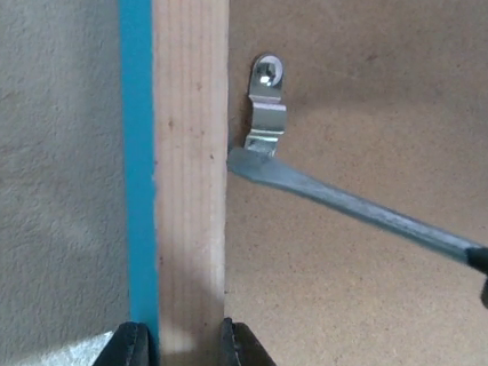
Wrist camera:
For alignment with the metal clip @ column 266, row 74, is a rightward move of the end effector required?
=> Yes
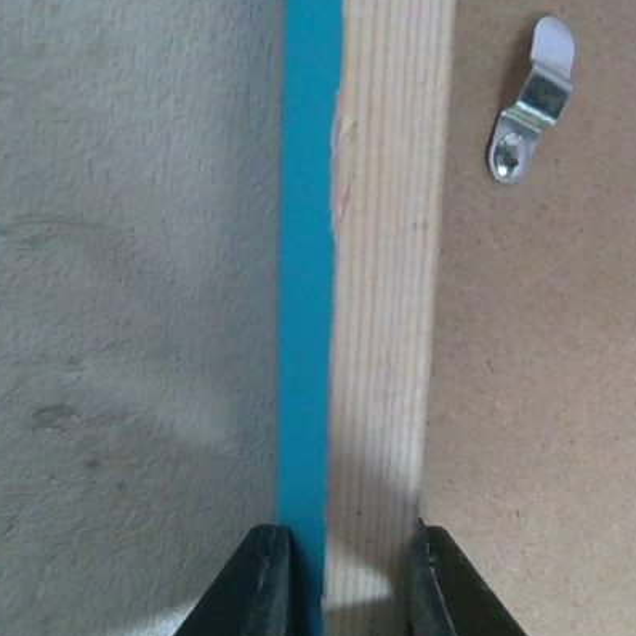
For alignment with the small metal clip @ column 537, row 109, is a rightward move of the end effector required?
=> Yes
